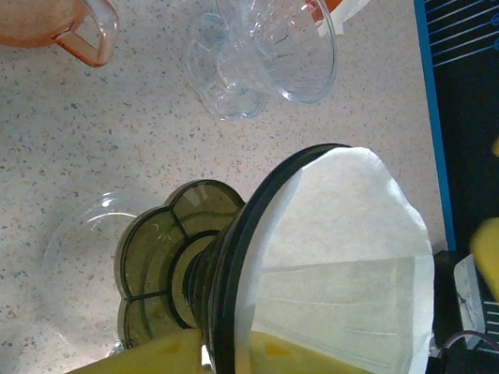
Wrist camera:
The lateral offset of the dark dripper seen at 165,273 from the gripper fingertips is 1.0 inches left.
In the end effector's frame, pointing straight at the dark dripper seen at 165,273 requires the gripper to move down.
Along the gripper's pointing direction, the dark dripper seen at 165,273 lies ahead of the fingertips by 2.5 inches.
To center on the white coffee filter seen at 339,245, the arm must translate right.
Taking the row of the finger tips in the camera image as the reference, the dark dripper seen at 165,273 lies above it.
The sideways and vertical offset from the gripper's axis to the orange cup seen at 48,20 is 4.6 inches left and 3.1 inches up.
